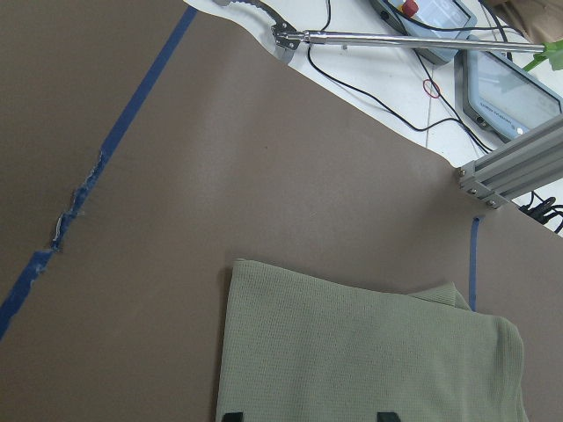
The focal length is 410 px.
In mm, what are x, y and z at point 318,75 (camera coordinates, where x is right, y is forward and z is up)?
(57, 633, 214)

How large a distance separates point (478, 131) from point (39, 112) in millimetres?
732

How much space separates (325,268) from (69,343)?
8.35 inches

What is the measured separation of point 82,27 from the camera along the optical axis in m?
0.350

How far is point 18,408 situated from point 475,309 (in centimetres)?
42.0

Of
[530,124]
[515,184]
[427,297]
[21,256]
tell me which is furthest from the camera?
[530,124]

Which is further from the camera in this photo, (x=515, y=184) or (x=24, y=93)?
(x=515, y=184)

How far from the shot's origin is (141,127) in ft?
1.117

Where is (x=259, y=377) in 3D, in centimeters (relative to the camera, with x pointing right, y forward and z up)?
(-1.7, 30.8, -12.4)

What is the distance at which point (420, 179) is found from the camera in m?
0.482

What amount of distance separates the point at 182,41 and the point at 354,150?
0.207 metres

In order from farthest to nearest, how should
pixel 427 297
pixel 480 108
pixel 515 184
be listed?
pixel 480 108, pixel 515 184, pixel 427 297

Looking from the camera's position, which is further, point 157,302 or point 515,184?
point 515,184

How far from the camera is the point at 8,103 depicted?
0.298 m

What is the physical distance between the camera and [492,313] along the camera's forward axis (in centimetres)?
45.6

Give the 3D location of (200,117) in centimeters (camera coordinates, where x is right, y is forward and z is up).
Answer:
(-7.4, 37.1, 8.7)

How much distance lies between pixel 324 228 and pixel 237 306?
11.8 cm

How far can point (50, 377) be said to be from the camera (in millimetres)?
250

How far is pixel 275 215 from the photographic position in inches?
14.59

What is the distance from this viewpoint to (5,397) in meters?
0.237

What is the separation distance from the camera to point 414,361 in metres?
0.380

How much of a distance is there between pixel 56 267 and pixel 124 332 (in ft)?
0.207
